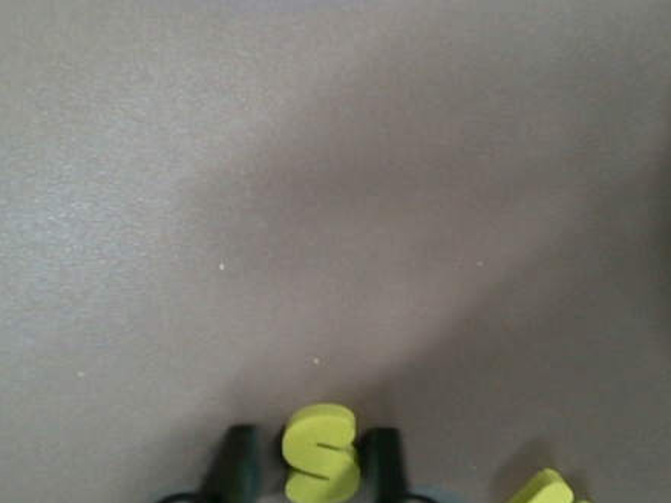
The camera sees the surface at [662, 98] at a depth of 14.5 centimeters.
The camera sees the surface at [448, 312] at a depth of 15.3 centimeters.
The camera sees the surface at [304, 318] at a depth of 15.3 centimeters.
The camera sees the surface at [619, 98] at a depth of 14.5 centimeters.
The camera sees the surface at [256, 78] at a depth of 14.6 centimeters.
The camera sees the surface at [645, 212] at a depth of 14.9 centimeters.
